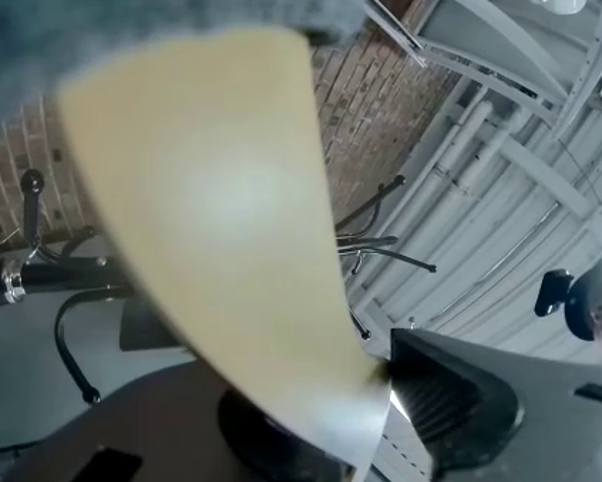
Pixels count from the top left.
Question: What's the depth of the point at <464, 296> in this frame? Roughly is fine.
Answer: 141 cm

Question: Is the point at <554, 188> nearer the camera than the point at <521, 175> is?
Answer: yes

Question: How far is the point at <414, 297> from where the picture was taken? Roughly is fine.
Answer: 180 cm

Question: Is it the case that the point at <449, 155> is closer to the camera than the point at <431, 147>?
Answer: yes

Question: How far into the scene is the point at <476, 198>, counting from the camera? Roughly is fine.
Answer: 121 cm

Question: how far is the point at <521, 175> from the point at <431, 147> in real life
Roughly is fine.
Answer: 69 cm

